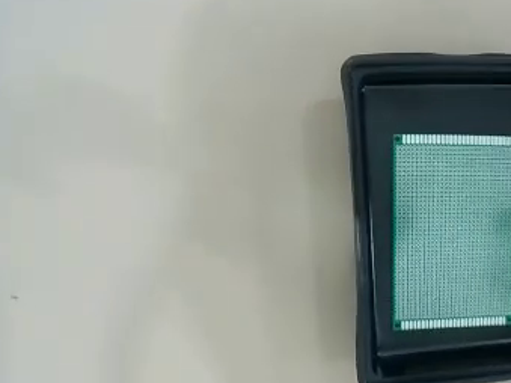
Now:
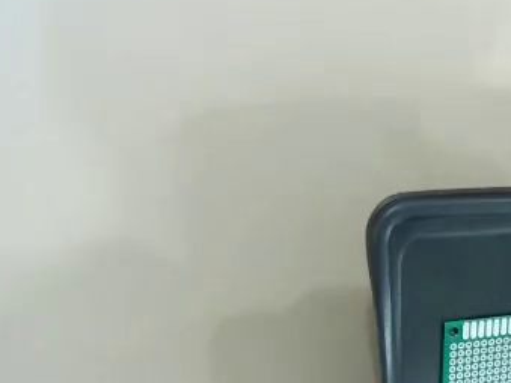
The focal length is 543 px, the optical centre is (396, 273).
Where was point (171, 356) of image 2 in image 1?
[180, 149]
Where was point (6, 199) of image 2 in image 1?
[106, 65]
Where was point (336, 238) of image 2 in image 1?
[274, 89]
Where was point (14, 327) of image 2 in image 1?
[100, 131]
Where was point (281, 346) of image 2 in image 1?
[240, 148]
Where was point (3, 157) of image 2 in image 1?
[107, 44]
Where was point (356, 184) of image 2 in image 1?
[286, 60]
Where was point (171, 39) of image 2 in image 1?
out of view
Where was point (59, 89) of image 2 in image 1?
[137, 12]
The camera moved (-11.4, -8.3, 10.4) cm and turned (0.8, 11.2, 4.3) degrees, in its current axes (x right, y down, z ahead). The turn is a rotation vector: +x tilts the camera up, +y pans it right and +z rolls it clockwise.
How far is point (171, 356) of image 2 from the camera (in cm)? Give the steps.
Match in image 1: (180, 149)
Lens distortion: too large to triangulate
Estimated depth ≈ 16.1 cm
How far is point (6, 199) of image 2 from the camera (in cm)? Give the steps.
Match in image 1: (106, 65)
Lens distortion: too large to triangulate
Estimated depth ≈ 13.2 cm
